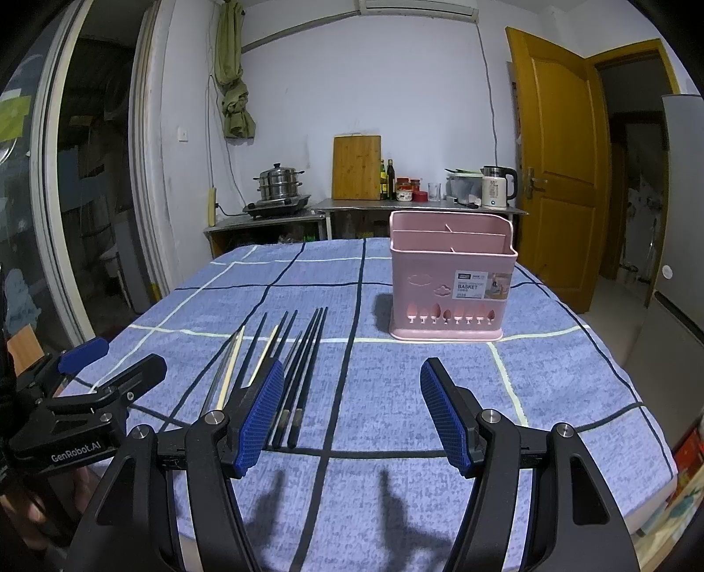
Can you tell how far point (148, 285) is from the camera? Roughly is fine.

Approximately 60 inches.

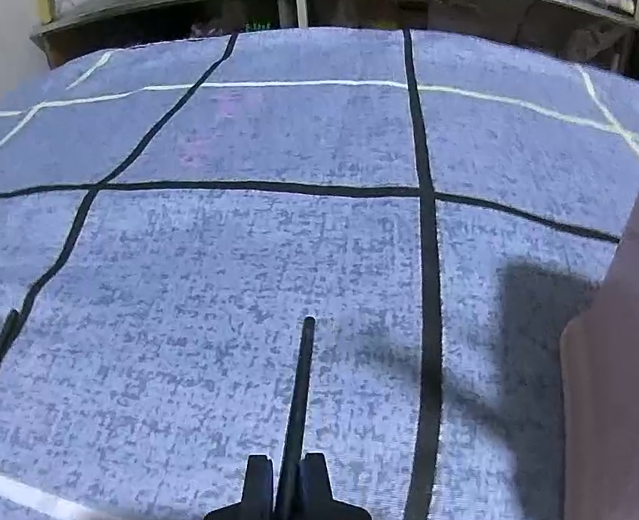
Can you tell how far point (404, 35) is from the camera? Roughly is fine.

Approximately 16 inches.

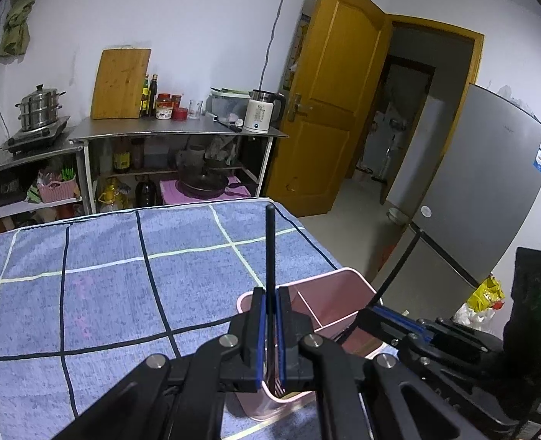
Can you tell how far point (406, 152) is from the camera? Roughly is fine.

Approximately 98 inches.

